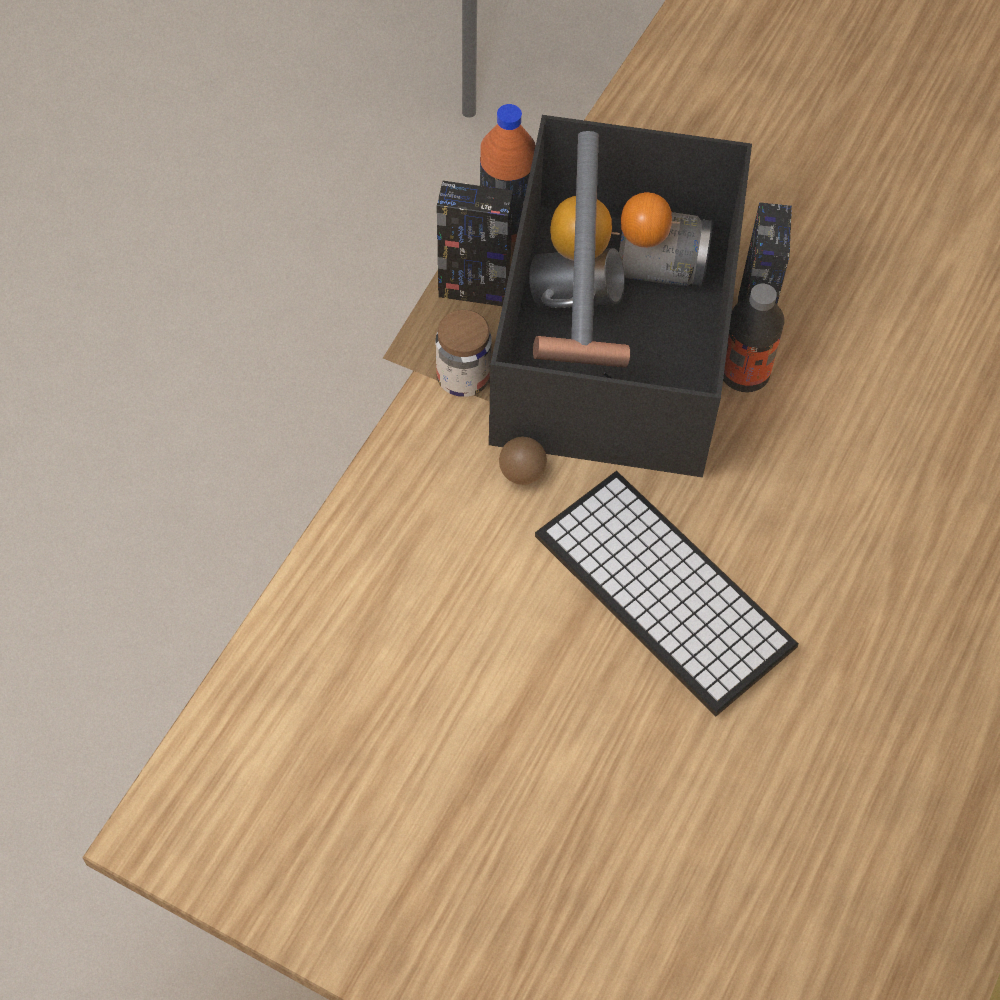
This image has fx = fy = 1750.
Tell me how far it is between the jar at <463, 353> and the box at <474, 242>. approximately 0.5 ft
How distant is the spot at pixel <490, 285> from the spot at pixel <586, 148>? approximately 0.7 ft
Work out how far the jar at <463, 353> is from the camera's viewpoint. approximately 6.8 ft
From the camera, how far is the hammer at <583, 275>? approximately 6.7 ft
Let me know the depth of the box at <474, 242>. approximately 7.0 ft
Between the spot at pixel <566, 237> and the spot at pixel <415, 274>, which is further from where the shot was taken? the spot at pixel <415, 274>
What depth does the camera see the spot at pixel <154, 886> at? approximately 6.0 ft
